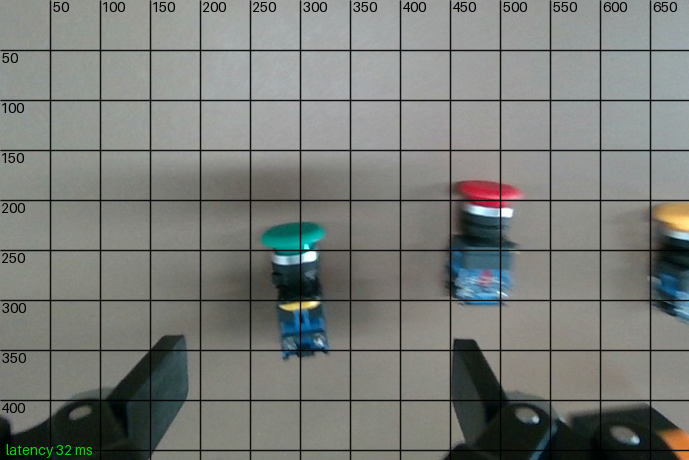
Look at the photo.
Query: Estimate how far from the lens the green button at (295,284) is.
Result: Approximately 27.7 cm
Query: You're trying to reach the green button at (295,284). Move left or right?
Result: Left
